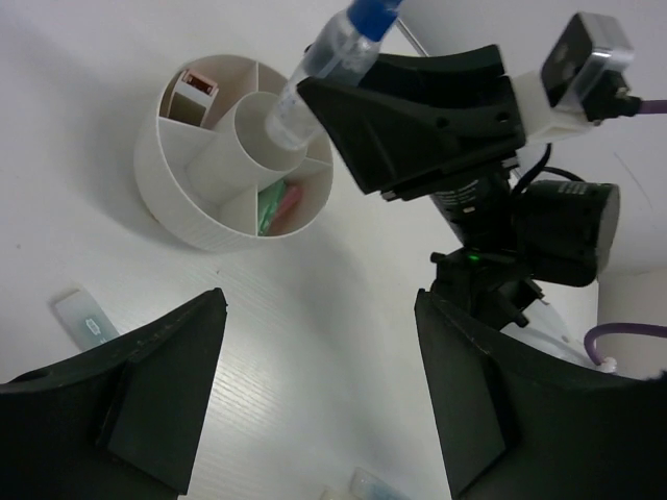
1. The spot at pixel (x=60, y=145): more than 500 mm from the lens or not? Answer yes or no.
No
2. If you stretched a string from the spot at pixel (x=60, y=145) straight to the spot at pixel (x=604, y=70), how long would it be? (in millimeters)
Around 366 mm
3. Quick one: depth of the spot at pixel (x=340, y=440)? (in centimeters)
Around 41.4 cm
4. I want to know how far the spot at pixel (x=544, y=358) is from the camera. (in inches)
Around 3.3 in
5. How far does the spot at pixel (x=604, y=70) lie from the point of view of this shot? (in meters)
Around 0.208 m
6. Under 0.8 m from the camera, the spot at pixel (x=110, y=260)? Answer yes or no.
Yes
